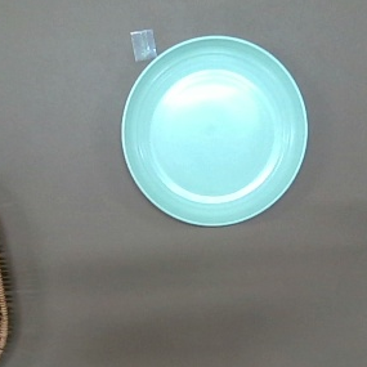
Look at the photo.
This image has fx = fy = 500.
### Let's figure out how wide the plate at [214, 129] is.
199 mm or so.

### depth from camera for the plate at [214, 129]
Approximately 547 mm.

